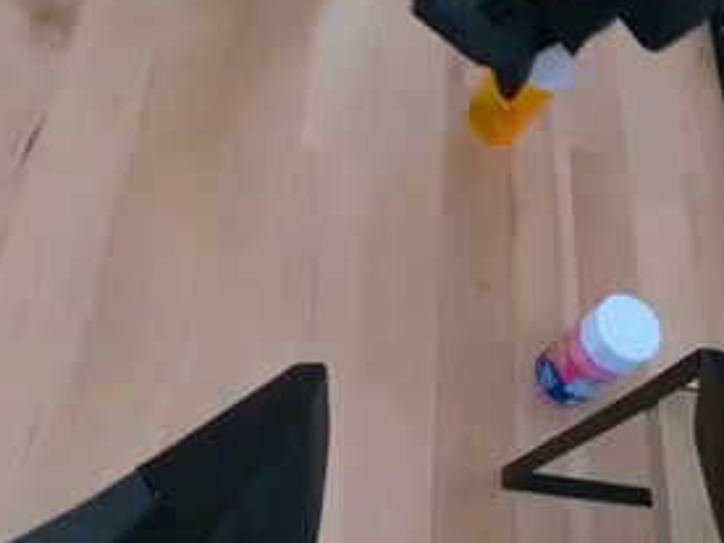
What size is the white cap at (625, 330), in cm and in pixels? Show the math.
True size ≈ 3.8 cm
Edge pixels: (592, 359), (648, 312)
Size in the image = √((648 − 592)² + (359 − 312)²) = 73 px
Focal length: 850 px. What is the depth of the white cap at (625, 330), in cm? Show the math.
Depth = focal length × true size ÷ size in the image = 850 × 3.8 ÷ 73 = 44.2 cm
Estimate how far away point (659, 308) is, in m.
0.56
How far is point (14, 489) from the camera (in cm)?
37.2
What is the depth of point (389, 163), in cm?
53.8
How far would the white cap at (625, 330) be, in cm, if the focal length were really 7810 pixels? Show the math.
Depth = focal length × true size ÷ size in the image = 7810 × 3.8 ÷ 73 = 406.5 cm
